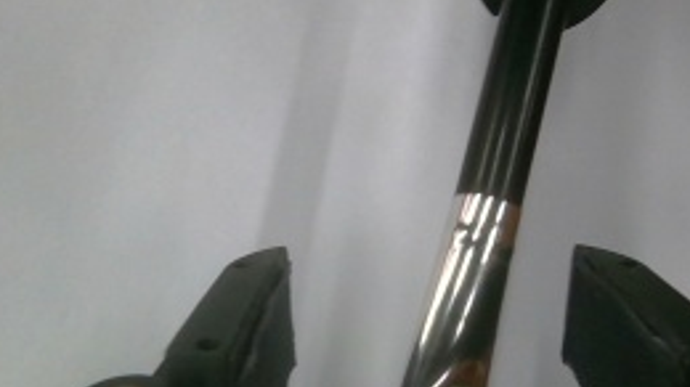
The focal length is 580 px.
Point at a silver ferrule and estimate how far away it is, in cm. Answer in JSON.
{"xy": [449, 361], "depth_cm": 9.6}
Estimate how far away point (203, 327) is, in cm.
7.5
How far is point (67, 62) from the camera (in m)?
0.17
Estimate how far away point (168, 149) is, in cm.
16.4
